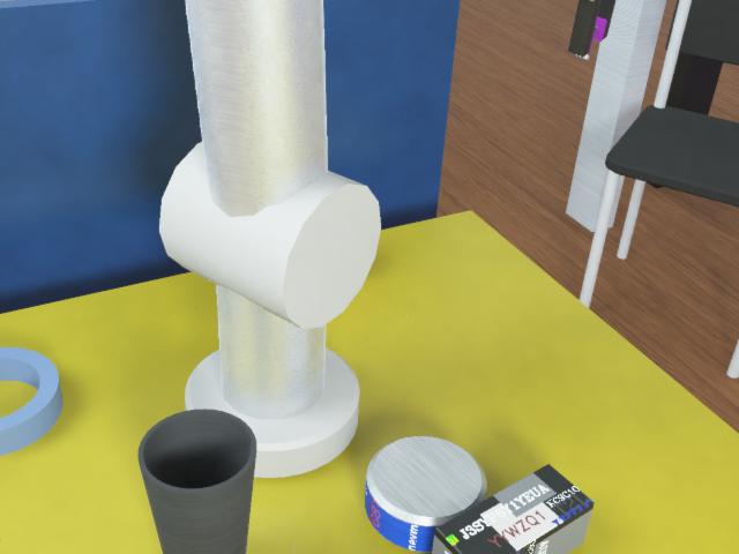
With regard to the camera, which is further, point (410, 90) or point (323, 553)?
point (410, 90)

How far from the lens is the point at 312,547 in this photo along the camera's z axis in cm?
60.6

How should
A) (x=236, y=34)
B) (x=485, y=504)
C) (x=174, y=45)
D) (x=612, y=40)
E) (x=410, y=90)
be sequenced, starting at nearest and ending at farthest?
(x=236, y=34) → (x=485, y=504) → (x=174, y=45) → (x=410, y=90) → (x=612, y=40)

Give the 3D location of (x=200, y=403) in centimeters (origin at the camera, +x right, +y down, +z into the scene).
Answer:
(-12.8, 9.6, 66.9)

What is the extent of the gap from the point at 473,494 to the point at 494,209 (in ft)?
7.133

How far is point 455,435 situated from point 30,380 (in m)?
0.350

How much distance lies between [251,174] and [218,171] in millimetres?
25

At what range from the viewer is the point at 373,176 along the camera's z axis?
103.7 centimetres

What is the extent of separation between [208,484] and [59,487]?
0.136 meters

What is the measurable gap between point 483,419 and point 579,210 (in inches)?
80.41

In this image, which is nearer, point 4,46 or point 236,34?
point 236,34

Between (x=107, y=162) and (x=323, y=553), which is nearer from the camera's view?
(x=323, y=553)

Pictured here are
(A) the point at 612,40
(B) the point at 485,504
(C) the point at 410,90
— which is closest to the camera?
(B) the point at 485,504

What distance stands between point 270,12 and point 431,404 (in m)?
0.372

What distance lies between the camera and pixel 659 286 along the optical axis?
2412mm

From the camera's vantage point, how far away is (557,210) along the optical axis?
2744mm

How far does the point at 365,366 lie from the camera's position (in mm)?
772

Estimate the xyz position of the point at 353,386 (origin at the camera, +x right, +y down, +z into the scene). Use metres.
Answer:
(-0.012, 0.086, 0.696)

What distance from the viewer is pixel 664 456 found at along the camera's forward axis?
69.8 centimetres

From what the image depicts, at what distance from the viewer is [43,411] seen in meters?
0.673

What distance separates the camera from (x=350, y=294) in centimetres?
62.2

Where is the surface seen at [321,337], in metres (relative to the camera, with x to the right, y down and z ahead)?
(-0.035, 0.045, 0.648)

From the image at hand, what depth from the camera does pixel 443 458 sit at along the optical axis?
634mm
